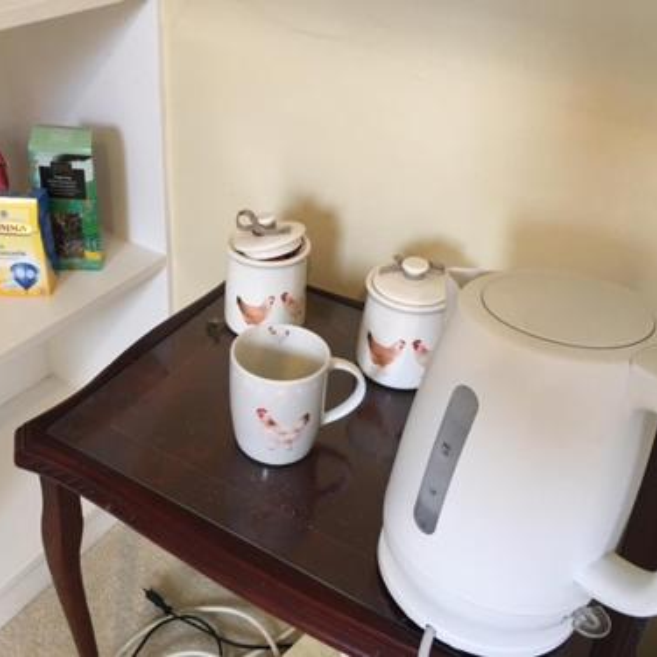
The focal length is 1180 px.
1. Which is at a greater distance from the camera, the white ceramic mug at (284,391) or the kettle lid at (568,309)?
white ceramic mug
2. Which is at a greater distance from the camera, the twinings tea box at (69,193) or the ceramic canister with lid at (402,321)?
twinings tea box
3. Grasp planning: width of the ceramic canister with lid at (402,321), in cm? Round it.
7
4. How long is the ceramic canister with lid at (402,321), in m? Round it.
0.11
